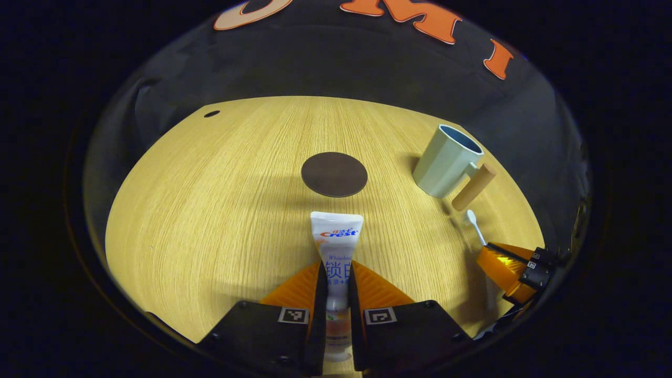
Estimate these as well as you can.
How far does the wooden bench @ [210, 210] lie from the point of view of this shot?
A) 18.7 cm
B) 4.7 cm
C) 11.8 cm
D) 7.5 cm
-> A
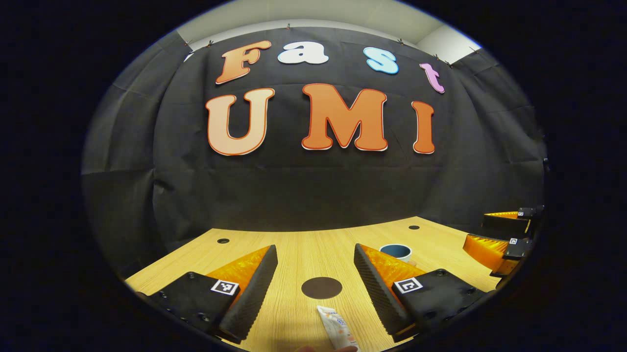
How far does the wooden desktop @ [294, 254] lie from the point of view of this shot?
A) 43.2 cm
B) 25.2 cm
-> A
